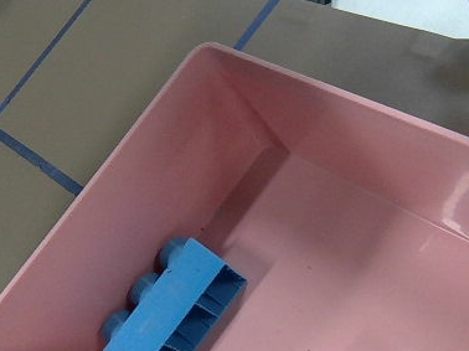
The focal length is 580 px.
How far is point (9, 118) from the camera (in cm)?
60.9
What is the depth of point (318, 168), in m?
0.407
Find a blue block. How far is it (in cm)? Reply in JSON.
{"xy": [181, 303], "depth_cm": 36.7}
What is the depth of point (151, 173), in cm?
37.3
